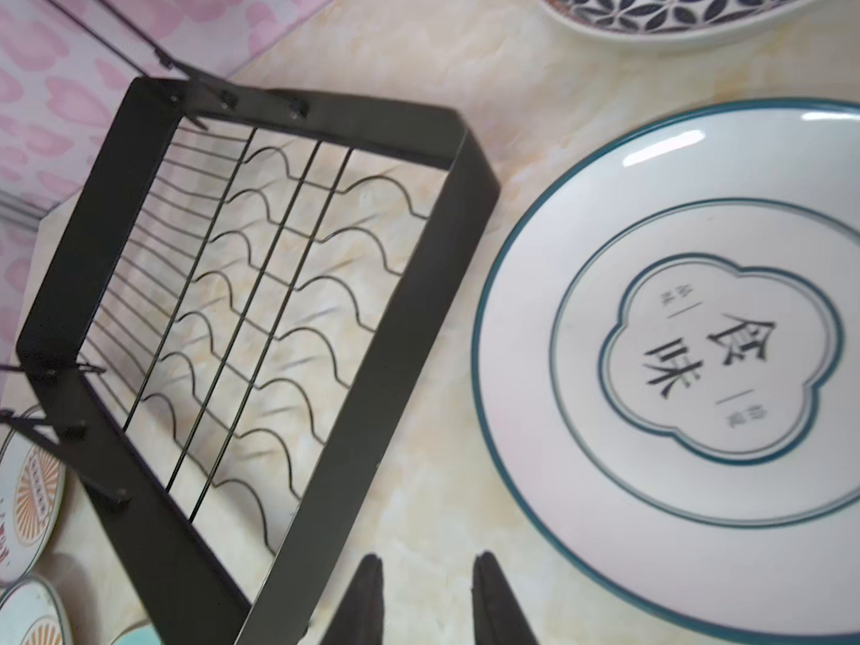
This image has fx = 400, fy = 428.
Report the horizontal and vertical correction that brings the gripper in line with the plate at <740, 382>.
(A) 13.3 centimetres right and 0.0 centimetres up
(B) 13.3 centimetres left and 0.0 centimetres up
(A) 13.3 centimetres right and 0.0 centimetres up
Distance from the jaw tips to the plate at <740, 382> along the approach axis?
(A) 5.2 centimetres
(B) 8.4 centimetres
(B) 8.4 centimetres
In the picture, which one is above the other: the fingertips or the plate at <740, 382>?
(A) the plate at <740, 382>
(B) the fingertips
(A) the plate at <740, 382>
